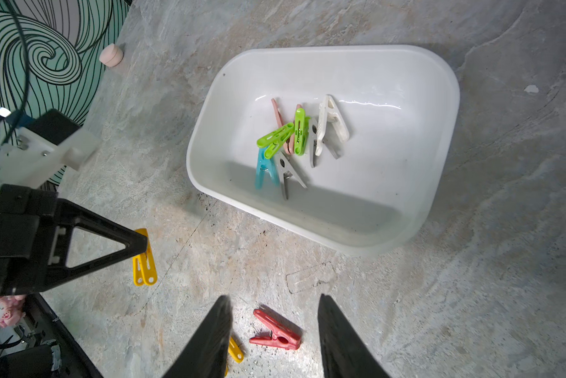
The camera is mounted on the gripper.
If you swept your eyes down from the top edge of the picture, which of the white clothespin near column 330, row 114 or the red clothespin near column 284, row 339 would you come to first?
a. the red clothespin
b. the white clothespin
b
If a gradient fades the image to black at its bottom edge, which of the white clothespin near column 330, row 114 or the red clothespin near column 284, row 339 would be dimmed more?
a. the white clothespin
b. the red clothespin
b
